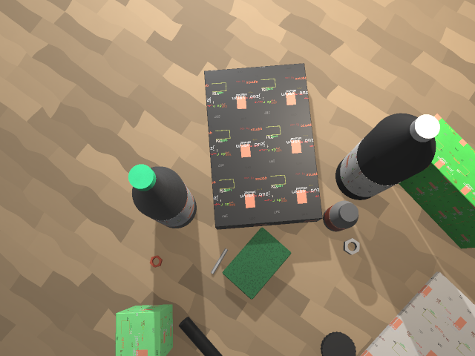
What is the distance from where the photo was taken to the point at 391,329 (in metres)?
0.770

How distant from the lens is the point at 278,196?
0.772m

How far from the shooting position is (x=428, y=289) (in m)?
0.782

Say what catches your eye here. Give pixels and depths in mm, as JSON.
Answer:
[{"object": "bottle", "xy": [341, 216], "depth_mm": 718}, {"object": "box", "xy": [261, 147], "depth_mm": 789}]

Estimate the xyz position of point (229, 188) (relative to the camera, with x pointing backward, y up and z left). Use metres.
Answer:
(-0.775, -0.019, 0.014)

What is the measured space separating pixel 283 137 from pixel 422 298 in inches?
14.63

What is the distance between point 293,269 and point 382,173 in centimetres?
26.9

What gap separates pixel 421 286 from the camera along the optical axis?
31.40 inches

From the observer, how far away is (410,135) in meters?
0.548

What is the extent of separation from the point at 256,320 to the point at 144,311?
210 mm

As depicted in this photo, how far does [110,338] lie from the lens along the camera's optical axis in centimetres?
78.3

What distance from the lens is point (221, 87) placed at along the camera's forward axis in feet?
2.659

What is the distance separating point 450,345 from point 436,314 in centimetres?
5.4

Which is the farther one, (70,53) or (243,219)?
(70,53)

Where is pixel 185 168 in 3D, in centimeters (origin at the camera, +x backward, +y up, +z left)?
(-84.1, 1.7, 9.7)

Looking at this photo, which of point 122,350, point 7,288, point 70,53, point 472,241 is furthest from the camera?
point 70,53

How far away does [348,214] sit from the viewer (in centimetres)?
71.8

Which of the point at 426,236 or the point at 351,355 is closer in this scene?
the point at 351,355
